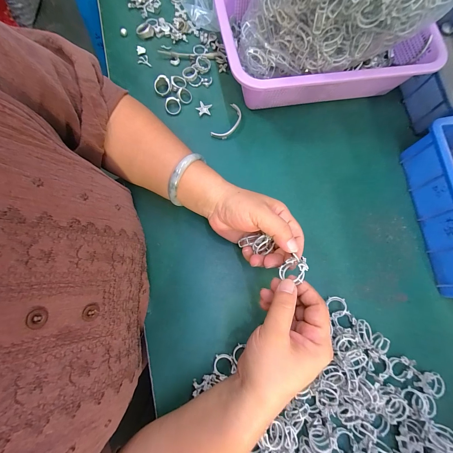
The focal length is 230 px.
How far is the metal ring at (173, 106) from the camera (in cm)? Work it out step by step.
Edge pixels: (172, 96), (172, 115)
Actual size: about 2.9 cm
Apparent size = 115 - 96 = 19 px
Depth = focal length * actual size / apparent size = 230 * 2.9 / 19 = 35.1 cm
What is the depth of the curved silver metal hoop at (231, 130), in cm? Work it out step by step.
Edge pixels: (237, 105), (215, 138)
Actual size: about 6.0 cm
Apparent size = sqrt((237 - 215)^2 + (138 - 105)^2) = 40 px
Depth = focal length * actual size / apparent size = 230 * 6.0 / 40 = 34.5 cm
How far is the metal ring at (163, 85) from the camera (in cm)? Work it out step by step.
Edge pixels: (162, 74), (162, 97)
Actual size: about 3.4 cm
Apparent size = 97 - 74 = 23 px
Depth = focal length * actual size / apparent size = 230 * 3.4 / 23 = 34.0 cm
